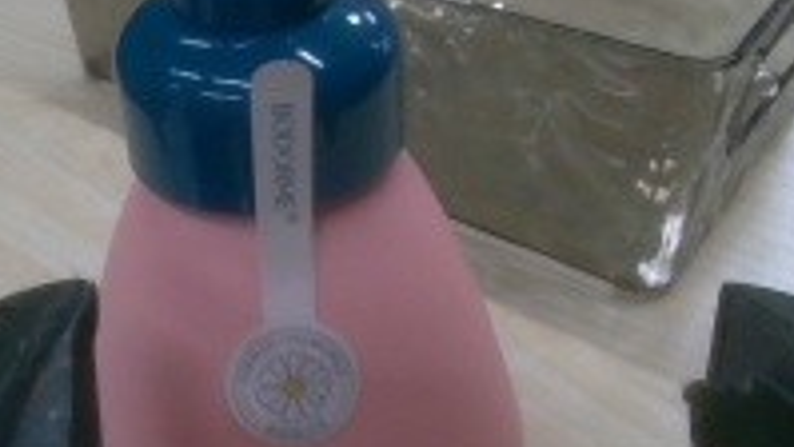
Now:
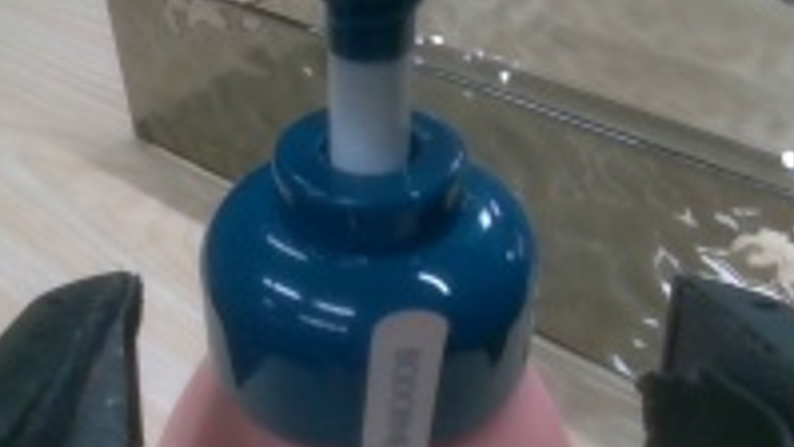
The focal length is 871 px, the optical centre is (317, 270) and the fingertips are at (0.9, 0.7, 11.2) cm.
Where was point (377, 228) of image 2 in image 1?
[258, 12]
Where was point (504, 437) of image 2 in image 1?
[383, 208]
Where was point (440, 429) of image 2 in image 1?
[322, 188]
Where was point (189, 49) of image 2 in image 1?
out of view
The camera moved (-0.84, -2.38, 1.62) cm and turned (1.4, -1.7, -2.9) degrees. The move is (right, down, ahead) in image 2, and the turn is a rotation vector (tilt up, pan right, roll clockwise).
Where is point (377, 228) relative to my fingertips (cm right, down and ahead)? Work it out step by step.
Same point in image 1: (258, 12)
Lens distortion: small
With the camera's turn undone = (258, 12) rotated by (-1.4, 1.7, 2.9) degrees = (297, 33)
Shift in y = 33 - 228 = -195 px
Pixels from centre = 33 - 270 = -237 px
Depth = (focal length * move down - pixels from centre * move ahead) / shift = (871 * (-2.38) - (-237) * 1.62) / (-195) = (-2072.98 - (-383.94)) / (-195) = -1689.04 / (-195) = 8.7 cm
Right of the camera = (x - centre x) * depth / focal length = (377 - 317) * 8.7 / 871 = 0.6 cm
Down from the camera = (y - centre y) * depth / focal length = (228 - 270) * 8.7 / 871 = -0.4 cm
Offset = (right, down, depth) - fingertips = (0.6, -0.4, 8.7) - (0.9, 0.7, 11.2) = (-0.3, -1.1, -2.5) cm
Between the fingers? no
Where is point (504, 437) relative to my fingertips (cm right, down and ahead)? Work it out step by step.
Same point in image 1: (383, 208)
Lens distortion: small
With the camera's turn undone = (383, 208) rotated by (-1.4, 1.7, 2.9) degrees = (411, 233)
Shift in y = 233 - 437 = -204 px
Pixels from centre = 233 - 270 = -37 px
Depth = (focal length * move down - pixels from centre * move ahead) / shift = (871 * (-2.38) - (-37) * 1.62) / (-204) = (-2072.98 - (-59.94)) / (-204) = -2013.04 / (-204) = 9.9 cm
Right of the camera = (x - centre x) * depth / focal length = (504 - 317) * 9.9 / 871 = 2.1 cm
Down from the camera = (y - centre y) * depth / focal length = (437 - 270) * 9.9 / 871 = 1.9 cm
Offset = (right, down, depth) - fingertips = (2.1, 1.9, 9.9) - (0.9, 0.7, 11.2) = (1.2, 1.2, -1.3) cm
Between the fingers? yes
